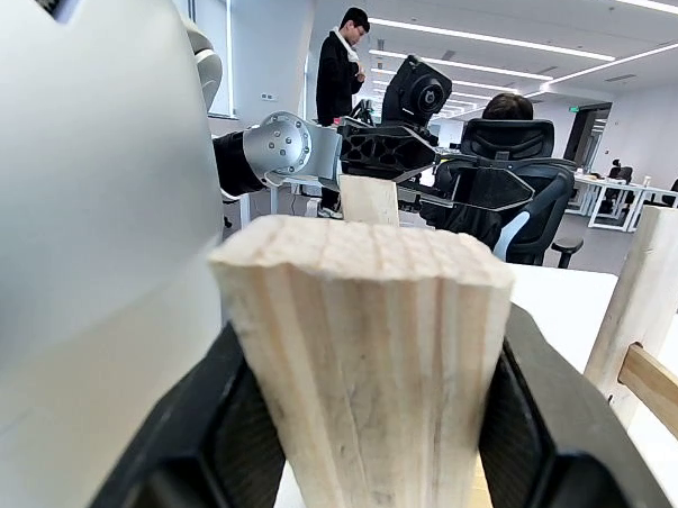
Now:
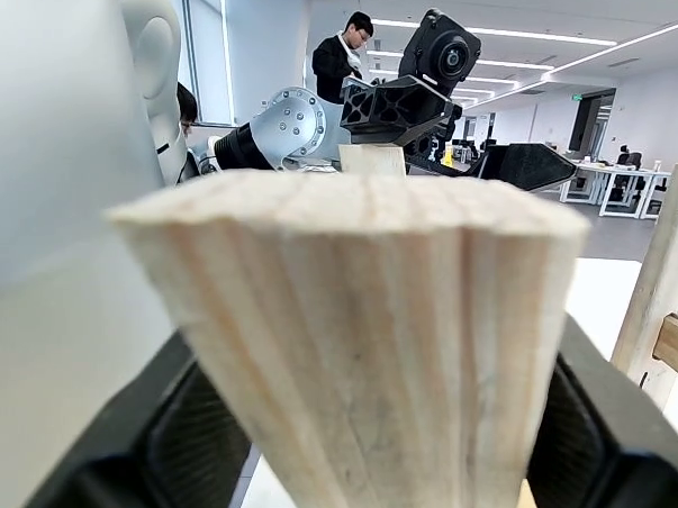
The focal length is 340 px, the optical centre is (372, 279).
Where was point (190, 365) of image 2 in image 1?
on the gripper
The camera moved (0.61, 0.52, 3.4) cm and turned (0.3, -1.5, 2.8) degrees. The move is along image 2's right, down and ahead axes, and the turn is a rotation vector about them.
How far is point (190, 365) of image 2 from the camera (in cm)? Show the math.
In image 1: it moves with the camera, so can't triangulate
Depth by eye ≈ 5.8 cm
